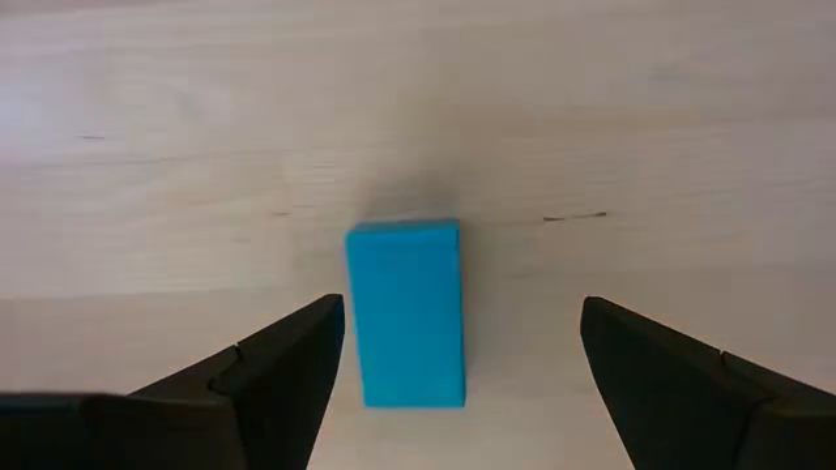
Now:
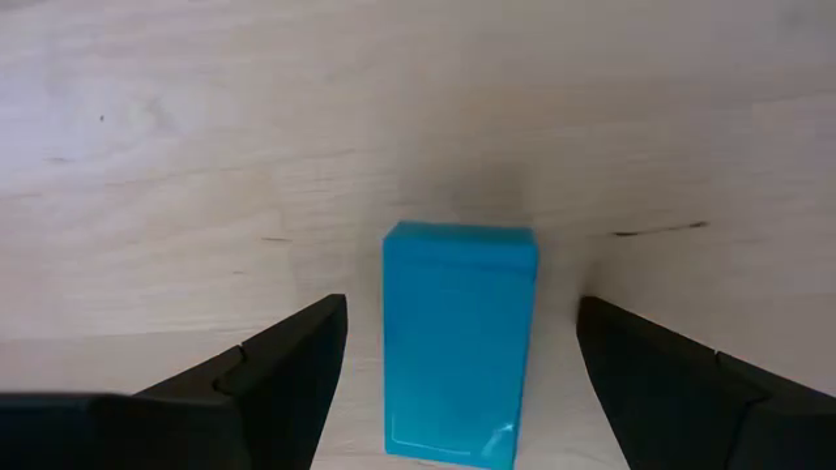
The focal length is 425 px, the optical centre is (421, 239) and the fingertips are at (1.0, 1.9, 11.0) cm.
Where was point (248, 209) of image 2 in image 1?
[256, 188]
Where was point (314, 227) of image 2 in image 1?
[310, 205]
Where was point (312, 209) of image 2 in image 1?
[310, 190]
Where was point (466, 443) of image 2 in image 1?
[425, 395]
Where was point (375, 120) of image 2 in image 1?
[364, 124]
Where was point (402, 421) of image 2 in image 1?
[375, 382]
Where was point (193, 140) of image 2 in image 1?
[214, 129]
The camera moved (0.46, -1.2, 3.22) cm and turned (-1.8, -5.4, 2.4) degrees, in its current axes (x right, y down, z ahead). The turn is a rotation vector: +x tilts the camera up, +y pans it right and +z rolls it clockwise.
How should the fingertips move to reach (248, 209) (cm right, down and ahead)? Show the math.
Match in image 1: (256, 188)
Lens distortion: small
Corrected for the turn = (256, 188) rotated by (1.8, 5.4, -2.4) degrees = (298, 182)
Disparity in x = 298 - 248 = 50 px
Pixels from centre = 298 - 421 = -123 px
Depth = (focal length · move right - pixels from centre · move ahead) / disparity = (425 · 0.46 - (-123) · 3.22) / 50 = (195.5 - (-396.06)) / 50 = 591.56 / 50 = 11.8 cm
Right of the camera = (x - centre x) · depth / focal length = (248 - 421) · 11.8 / 425 = -4.8 cm
Down from the camera = (y - centre y) · depth / focal length = (209 - 239) · 11.8 / 425 = -0.8 cm
Offset = (right, down, depth) - fingertips = (-4.8, -0.8, 11.8) - (1.0, 1.9, 11.0) = (-5.8, -2.7, 0.8) cm
Would the fingertips close on that exact spot? no
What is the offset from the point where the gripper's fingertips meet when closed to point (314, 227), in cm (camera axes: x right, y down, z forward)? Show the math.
Match in image 1: (310, 205)
Lens distortion: small
Corrected for the turn = (310, 205) rotated by (1.8, 5.4, -2.4) degrees = (350, 196)
Disparity in x = 350 - 314 = 36 px
Pixels from centre = 350 - 421 = -71 px
Depth = (focal length · move right - pixels from centre · move ahead) / disparity = (425 · 0.46 - (-71) · 3.22) / 36 = (195.5 - (-228.62)) / 36 = 424.12 / 36 = 11.8 cm
Right of the camera = (x - centre x) · depth / focal length = (314 - 421) · 11.8 / 425 = -3.0 cm
Down from the camera = (y - centre y) · depth / focal length = (227 - 239) · 11.8 / 425 = -0.3 cm
Offset = (right, down, depth) - fingertips = (-3.0, -0.3, 11.8) - (1.0, 1.9, 11.0) = (-4.0, -2.2, 0.8) cm
Would the fingertips close on that exact spot? no
